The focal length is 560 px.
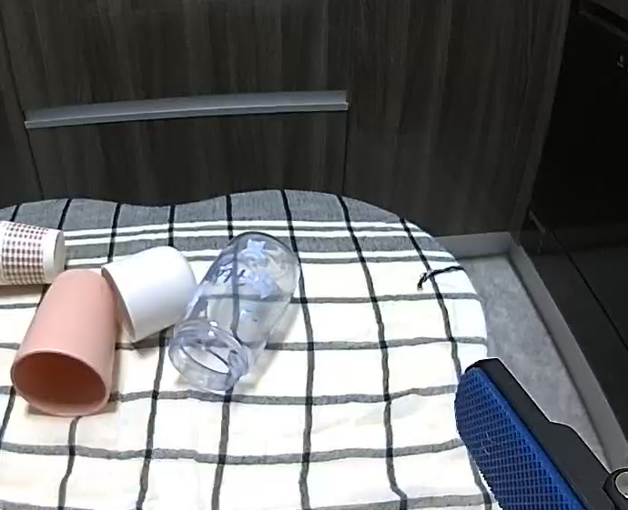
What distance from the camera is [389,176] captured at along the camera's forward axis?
1.105 metres

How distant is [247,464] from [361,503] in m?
0.085

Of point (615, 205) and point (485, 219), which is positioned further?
point (485, 219)

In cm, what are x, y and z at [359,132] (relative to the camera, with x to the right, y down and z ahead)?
(8.7, -22.8, 103.2)

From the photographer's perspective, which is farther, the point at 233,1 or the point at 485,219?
the point at 485,219

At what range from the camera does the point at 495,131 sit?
42.06 inches

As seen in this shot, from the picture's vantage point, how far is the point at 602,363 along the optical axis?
0.893 metres

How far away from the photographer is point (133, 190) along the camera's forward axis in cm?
104.1

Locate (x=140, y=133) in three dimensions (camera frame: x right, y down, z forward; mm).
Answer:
(-312, -220, 964)

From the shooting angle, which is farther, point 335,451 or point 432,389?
point 432,389

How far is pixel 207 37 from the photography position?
87.3 cm

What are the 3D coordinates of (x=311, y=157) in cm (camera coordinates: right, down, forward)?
(-0.3, -18.3, 105.1)

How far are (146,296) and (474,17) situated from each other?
0.789 m

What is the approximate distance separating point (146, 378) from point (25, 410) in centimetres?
10.2

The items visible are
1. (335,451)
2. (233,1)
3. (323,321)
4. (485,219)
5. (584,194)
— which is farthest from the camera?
(485,219)

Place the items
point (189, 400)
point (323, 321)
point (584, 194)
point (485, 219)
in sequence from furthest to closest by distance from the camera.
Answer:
point (485, 219) > point (584, 194) > point (323, 321) > point (189, 400)

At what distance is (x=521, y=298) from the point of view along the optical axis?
4.000 ft

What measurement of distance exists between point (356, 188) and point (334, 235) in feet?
1.808

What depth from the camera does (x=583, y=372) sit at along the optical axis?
0.959 meters

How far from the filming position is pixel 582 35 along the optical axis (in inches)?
33.77

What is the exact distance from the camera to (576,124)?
929 millimetres

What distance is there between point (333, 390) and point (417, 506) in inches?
4.62

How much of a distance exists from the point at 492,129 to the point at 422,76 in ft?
0.647
